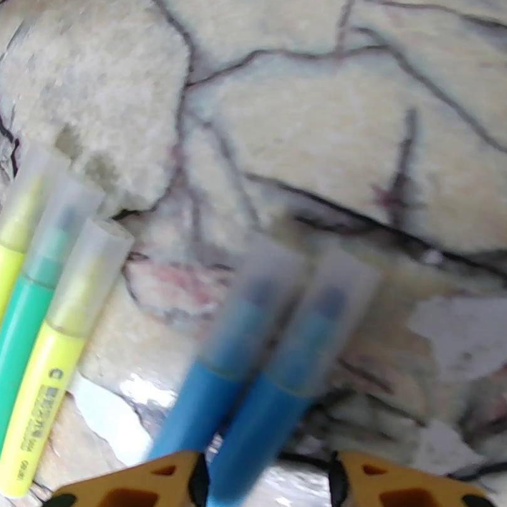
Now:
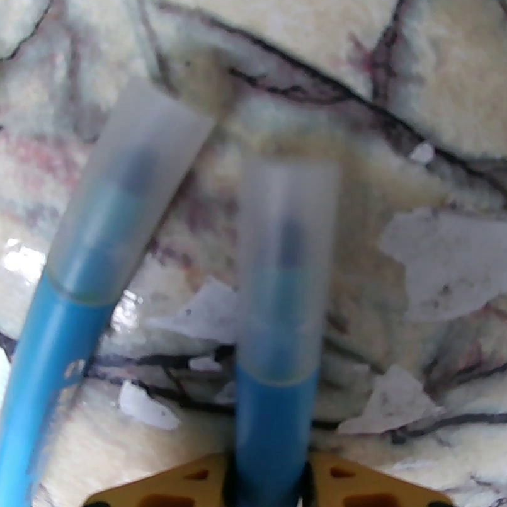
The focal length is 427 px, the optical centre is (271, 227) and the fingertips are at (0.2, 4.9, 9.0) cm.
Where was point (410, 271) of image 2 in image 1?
[436, 344]
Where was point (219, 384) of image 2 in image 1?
[302, 437]
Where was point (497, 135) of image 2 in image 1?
[489, 233]
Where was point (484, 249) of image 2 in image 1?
[492, 321]
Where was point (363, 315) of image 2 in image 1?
[404, 380]
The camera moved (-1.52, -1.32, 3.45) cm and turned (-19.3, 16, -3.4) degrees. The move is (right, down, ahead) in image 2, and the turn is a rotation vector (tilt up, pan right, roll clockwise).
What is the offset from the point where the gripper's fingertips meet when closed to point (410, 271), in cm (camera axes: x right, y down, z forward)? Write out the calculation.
Same point in image 1: (436, 344)
Lens distortion: too large to triangulate
Depth by eye ≈ 7.8 cm
Right of the camera = (x − centre x) × depth ÷ focal length = (410 − 271) × 7.8 ÷ 427 = 2.5 cm
Down from the camera = (y − centre y) × depth ÷ focal length = (271 − 227) × 7.8 ÷ 427 = 0.8 cm
Offset = (right, down, depth) − fingertips = (2.5, 0.8, 7.8) − (0.2, 4.9, 9.0) = (2.3, -4.1, -1.2) cm
Between the fingers? no
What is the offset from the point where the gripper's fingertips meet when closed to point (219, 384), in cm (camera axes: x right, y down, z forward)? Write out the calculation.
Same point in image 1: (302, 437)
Lens distortion: too large to triangulate
Depth by eye ≈ 8.3 cm
Right of the camera ≈ -1.1 cm
Down from the camera ≈ 3.3 cm
Offset = (right, down, depth) − fingertips = (-1.1, 3.3, 8.3) − (0.2, 4.9, 9.0) = (-1.3, -1.6, -0.7) cm
Between the fingers? maybe
